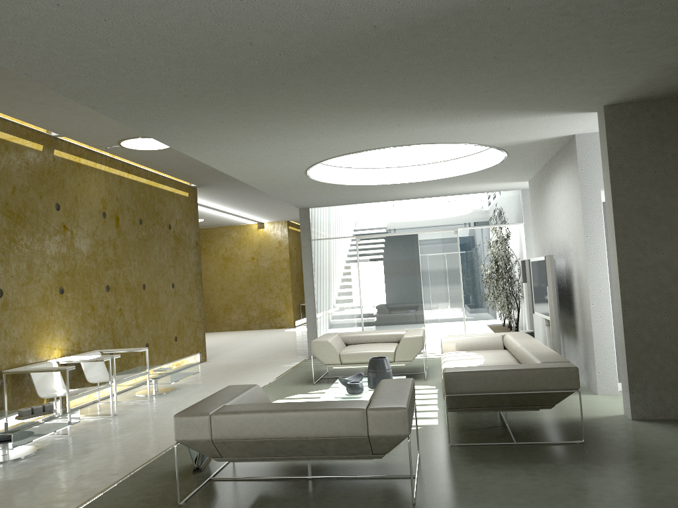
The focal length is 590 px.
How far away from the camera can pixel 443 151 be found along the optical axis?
782 cm

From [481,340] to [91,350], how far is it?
487cm

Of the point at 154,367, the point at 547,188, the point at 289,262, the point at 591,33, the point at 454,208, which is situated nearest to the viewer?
the point at 591,33

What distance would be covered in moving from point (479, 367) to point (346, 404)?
4.97ft

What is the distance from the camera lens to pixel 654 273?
497 cm

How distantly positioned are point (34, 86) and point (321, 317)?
6.31 meters

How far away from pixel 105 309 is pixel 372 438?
18.0 ft

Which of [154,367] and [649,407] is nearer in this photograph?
[649,407]

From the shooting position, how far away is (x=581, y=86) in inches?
177

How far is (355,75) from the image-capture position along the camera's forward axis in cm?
392

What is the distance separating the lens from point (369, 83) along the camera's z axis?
4095mm

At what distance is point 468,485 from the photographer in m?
3.69

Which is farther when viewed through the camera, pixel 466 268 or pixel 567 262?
pixel 466 268

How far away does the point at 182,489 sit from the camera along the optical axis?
157 inches

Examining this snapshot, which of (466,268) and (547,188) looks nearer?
(547,188)

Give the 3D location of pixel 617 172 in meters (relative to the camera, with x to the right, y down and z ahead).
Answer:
(2.39, -0.70, 5.05)

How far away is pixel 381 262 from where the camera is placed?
10.3 m

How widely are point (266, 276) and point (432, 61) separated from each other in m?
14.8

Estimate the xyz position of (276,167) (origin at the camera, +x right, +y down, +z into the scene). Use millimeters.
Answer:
(-725, -1002, 6807)

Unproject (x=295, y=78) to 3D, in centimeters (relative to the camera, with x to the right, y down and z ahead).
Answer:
(-29, -116, 389)

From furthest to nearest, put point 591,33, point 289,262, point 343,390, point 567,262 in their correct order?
point 289,262, point 567,262, point 343,390, point 591,33

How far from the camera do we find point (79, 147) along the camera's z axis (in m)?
7.53

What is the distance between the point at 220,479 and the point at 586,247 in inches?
167
